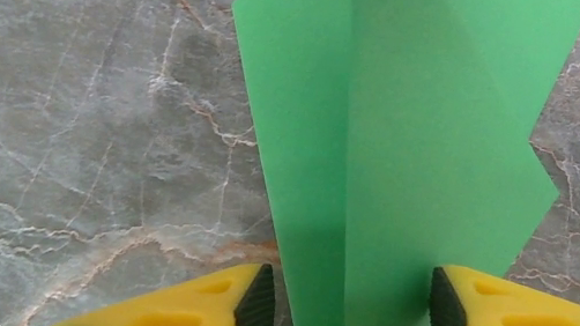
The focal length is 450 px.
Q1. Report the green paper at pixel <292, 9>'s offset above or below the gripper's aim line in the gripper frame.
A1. Up: 42mm

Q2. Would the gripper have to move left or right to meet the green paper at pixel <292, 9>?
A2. Left

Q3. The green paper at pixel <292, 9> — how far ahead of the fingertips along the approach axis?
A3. 64mm

